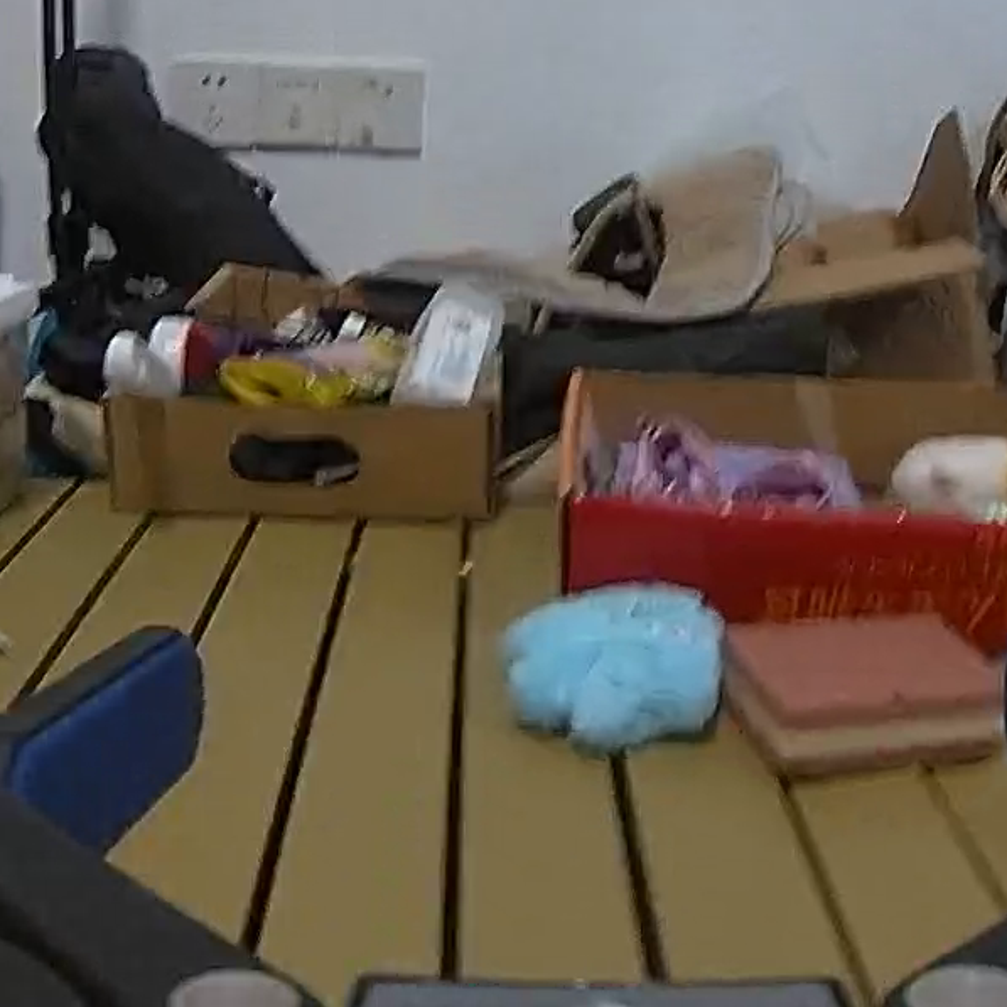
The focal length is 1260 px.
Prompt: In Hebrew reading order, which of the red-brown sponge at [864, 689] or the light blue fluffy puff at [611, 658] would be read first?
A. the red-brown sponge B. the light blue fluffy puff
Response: A. the red-brown sponge

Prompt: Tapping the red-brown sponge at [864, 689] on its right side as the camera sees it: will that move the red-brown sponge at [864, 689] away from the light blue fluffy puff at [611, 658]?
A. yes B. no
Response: B. no

